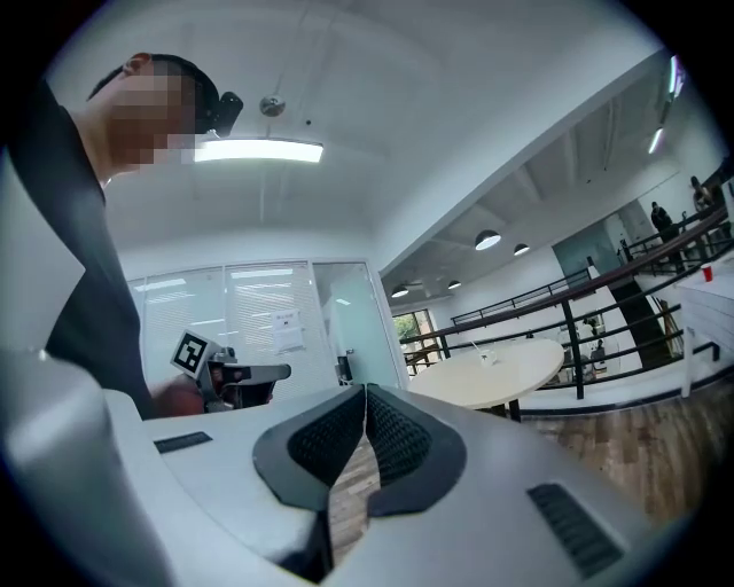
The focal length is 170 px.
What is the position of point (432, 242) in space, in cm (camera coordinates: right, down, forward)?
(212.1, -171.7, 521.7)

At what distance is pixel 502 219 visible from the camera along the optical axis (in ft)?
15.483

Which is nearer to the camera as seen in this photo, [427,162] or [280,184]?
[427,162]

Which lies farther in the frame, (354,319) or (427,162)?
(354,319)

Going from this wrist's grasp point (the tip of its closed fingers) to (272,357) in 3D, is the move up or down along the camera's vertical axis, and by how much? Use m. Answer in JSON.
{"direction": "down", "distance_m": 0.628}

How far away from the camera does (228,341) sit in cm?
156.5

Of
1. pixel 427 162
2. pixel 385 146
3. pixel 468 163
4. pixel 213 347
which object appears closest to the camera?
pixel 213 347

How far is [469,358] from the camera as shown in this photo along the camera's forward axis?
1.228 metres

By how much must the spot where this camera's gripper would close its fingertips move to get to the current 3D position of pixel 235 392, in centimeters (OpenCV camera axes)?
(-21.4, 11.1, 12.2)

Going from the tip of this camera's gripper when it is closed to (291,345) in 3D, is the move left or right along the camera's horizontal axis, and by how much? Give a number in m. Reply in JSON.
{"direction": "left", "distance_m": 0.857}

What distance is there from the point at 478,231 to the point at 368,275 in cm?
494.4

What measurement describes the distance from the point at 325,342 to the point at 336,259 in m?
1.199

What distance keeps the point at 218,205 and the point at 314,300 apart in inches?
83.63

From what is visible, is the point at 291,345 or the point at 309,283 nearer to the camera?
the point at 291,345

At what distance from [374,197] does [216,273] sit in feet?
8.781

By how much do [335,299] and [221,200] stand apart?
7.901ft

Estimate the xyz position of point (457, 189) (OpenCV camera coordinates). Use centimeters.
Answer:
(94.5, -111.4, 152.7)

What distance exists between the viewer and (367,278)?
274.4 cm

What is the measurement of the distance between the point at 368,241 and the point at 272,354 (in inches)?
89.70

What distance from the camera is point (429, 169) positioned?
1789mm

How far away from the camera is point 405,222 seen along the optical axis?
226.7 centimetres

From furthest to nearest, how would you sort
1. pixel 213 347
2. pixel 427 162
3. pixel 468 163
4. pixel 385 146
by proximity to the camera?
pixel 385 146 → pixel 427 162 → pixel 468 163 → pixel 213 347

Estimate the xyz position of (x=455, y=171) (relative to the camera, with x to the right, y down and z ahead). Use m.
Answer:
(0.954, -1.337, 1.498)

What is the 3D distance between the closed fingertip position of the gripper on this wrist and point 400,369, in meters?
2.554

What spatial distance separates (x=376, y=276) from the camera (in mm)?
2755

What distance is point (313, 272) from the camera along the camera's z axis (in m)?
2.291

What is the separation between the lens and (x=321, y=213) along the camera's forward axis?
268.7 cm
